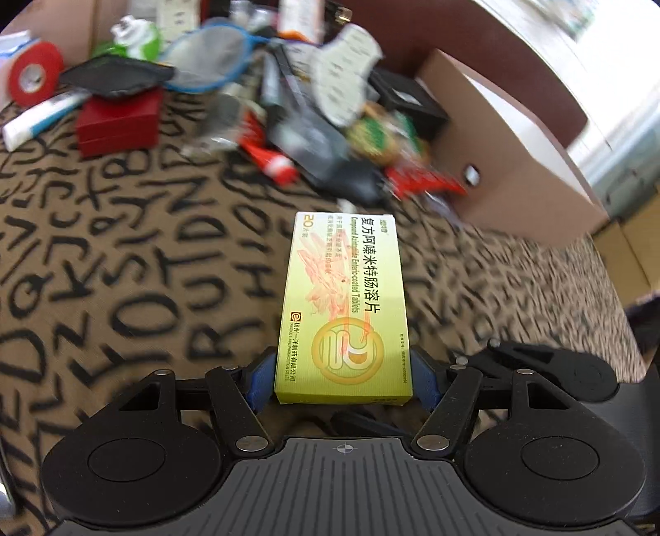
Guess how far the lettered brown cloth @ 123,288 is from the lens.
5.6 inches.
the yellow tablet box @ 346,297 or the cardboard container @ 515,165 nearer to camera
The yellow tablet box.
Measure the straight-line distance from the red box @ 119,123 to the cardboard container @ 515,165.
14.1 inches.
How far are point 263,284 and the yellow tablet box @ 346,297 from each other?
2.3 inches.
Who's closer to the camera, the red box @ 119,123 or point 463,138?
The red box @ 119,123.
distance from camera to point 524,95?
18.5 inches.
